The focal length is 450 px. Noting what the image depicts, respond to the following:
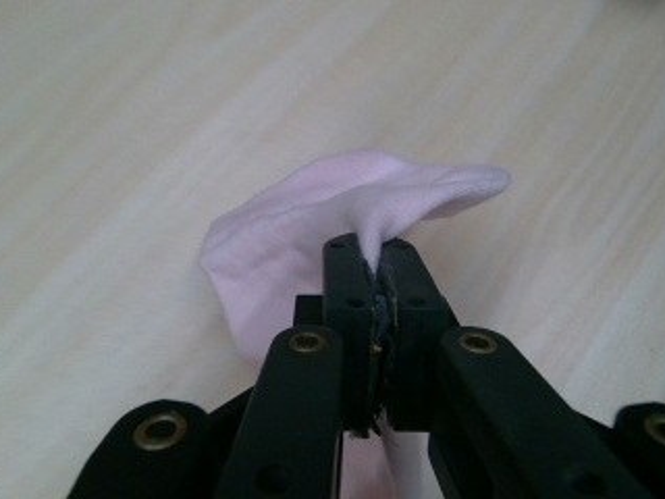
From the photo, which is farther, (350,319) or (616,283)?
(616,283)

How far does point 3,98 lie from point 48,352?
0.119 meters

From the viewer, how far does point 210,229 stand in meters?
0.169

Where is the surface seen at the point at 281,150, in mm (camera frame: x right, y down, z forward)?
(-21, -41, 187)

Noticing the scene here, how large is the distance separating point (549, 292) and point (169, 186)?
0.152 metres

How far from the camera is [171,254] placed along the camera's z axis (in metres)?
0.169

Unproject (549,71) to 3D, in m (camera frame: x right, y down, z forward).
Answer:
(0.099, -0.081, 0.206)

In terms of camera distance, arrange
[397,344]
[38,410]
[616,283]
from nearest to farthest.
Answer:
[397,344] → [38,410] → [616,283]

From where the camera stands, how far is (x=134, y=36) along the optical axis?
21.1cm

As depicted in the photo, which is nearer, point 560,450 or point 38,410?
point 560,450

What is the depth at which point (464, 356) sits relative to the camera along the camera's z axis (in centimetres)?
6.9

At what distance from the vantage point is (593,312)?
6.44 inches

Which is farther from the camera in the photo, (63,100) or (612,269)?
(63,100)

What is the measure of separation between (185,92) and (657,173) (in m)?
0.202

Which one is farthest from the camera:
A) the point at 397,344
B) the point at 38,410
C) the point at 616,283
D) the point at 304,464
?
the point at 616,283

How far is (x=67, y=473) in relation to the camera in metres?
0.141

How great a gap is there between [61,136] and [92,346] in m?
0.093

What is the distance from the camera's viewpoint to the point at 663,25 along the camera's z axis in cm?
21.7

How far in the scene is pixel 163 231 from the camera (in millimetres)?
172

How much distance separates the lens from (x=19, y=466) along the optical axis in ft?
0.463

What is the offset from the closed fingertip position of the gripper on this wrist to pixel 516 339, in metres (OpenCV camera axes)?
(0.057, 0.024, 0.046)

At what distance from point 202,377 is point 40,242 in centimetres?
8.3

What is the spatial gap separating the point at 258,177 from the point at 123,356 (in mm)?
83

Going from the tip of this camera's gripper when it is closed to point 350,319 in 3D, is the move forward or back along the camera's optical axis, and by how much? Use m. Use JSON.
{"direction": "back", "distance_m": 0.034}

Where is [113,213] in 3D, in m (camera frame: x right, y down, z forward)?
(-0.086, -0.014, 0.175)

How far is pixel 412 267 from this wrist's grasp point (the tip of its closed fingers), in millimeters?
21

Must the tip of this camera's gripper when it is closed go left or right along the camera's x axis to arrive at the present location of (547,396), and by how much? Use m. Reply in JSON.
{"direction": "right", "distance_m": 0.020}
